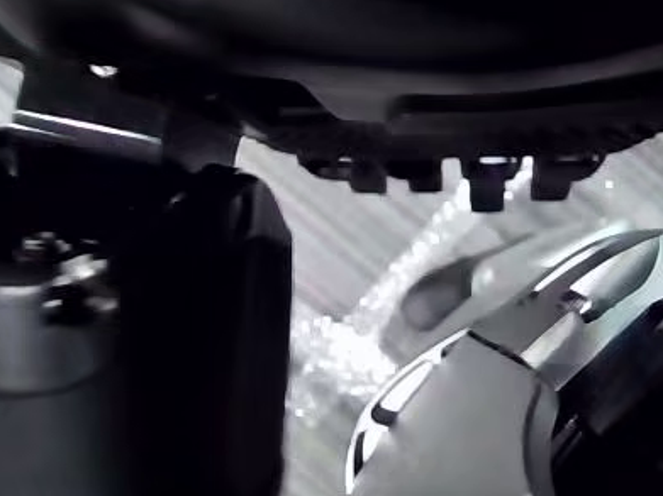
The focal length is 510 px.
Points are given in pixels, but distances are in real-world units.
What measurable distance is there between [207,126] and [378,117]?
22 millimetres

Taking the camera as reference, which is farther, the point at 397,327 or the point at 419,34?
the point at 397,327

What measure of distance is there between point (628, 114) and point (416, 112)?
0.03 m

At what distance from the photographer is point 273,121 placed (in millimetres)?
71

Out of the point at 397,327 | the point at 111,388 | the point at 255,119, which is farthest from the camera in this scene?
the point at 397,327

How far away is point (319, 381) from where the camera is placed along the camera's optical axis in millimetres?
605

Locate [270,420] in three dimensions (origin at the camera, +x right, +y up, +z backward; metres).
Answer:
(-0.007, -0.021, -0.064)

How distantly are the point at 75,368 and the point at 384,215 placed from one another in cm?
53.8

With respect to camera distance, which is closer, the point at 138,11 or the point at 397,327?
the point at 138,11

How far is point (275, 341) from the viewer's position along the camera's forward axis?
0.07 meters

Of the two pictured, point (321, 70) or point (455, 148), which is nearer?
point (321, 70)

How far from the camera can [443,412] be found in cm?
8.7

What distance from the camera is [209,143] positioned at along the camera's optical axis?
0.217 feet

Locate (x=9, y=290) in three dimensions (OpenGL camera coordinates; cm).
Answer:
(-2.3, -0.3, -4.1)

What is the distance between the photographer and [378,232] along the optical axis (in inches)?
22.66

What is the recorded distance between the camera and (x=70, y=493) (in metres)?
0.05

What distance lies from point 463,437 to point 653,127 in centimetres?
5.2

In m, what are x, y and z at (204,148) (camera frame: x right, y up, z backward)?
(-0.015, 0.012, -0.065)

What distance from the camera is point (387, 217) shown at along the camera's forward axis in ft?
1.88

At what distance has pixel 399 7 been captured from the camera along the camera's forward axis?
4.7 cm

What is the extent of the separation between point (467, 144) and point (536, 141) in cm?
1.0

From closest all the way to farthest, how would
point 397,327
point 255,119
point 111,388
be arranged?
point 111,388, point 255,119, point 397,327
